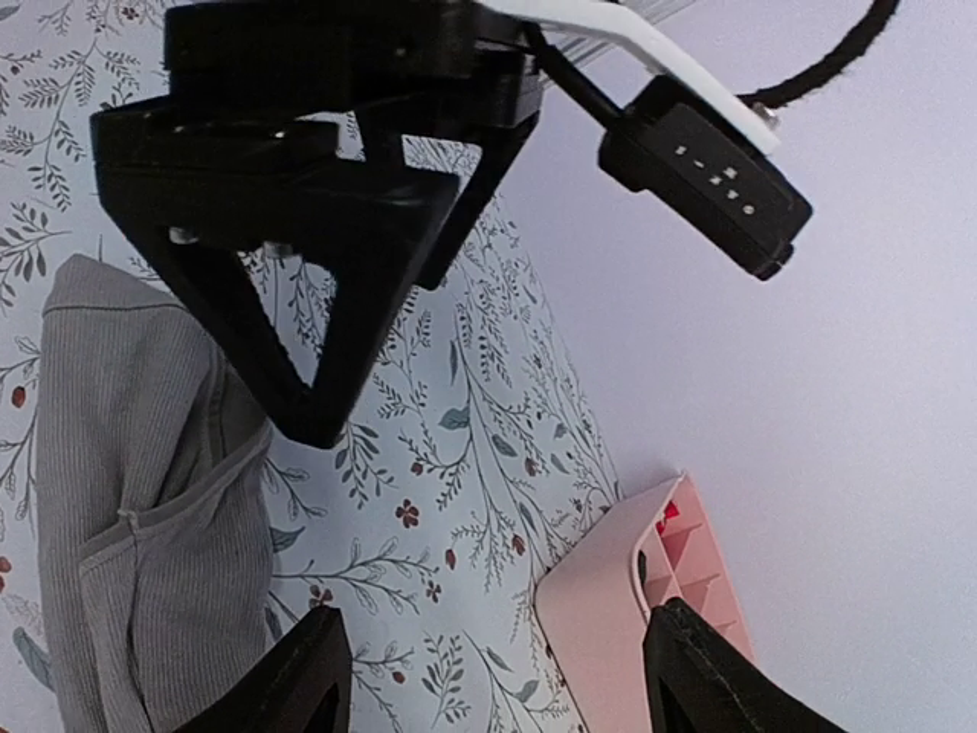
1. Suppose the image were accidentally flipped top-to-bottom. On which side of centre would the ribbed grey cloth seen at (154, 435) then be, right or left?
left
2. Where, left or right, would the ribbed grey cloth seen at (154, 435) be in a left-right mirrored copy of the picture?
right
